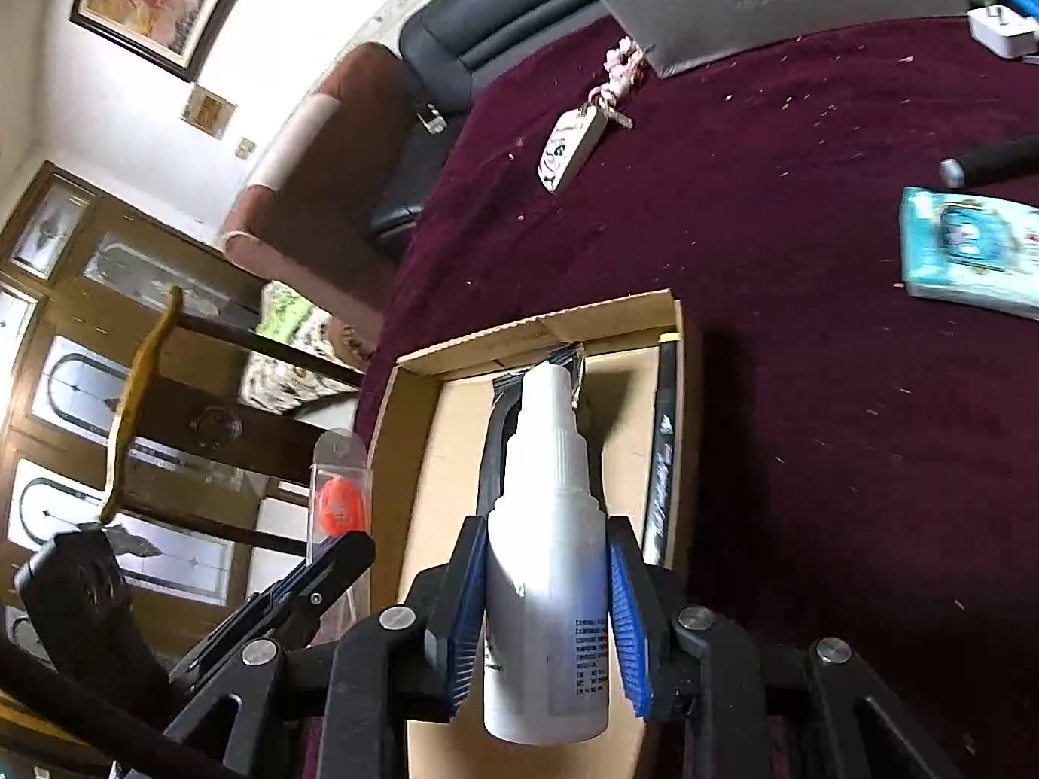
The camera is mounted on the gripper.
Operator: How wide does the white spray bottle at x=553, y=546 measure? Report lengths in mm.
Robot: About 26 millimetres
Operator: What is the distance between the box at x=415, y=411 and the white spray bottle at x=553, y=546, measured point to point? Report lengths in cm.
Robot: About 23.1 centimetres
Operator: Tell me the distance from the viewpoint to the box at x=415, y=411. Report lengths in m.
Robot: About 0.310 metres
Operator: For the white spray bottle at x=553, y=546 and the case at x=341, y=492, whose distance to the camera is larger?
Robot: The case
